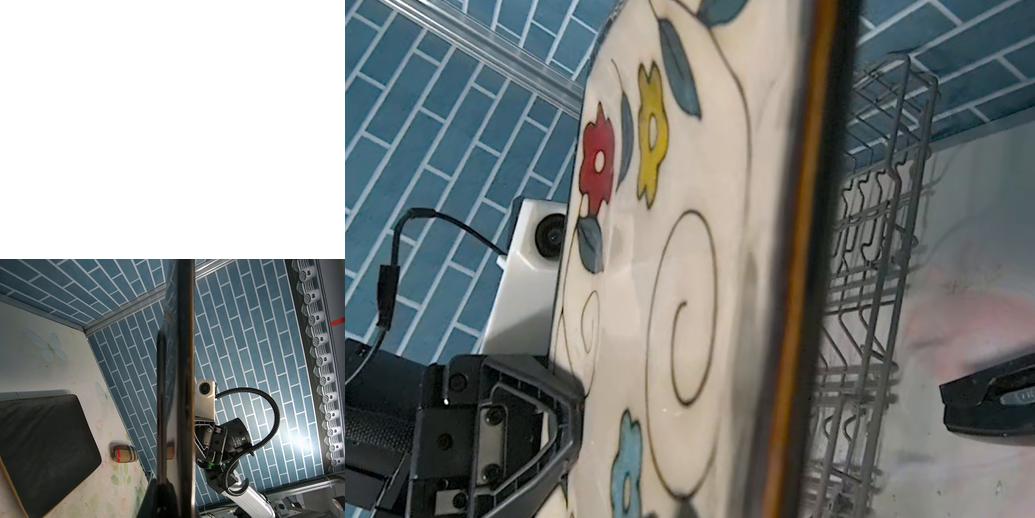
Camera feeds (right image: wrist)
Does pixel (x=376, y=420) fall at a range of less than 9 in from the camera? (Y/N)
N
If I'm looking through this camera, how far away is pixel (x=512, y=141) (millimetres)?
794 mm
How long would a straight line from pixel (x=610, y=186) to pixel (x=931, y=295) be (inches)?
16.3 in
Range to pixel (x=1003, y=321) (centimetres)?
42.8 cm
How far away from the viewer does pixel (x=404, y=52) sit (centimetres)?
74.7 cm
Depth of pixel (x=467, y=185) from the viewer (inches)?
30.2 in
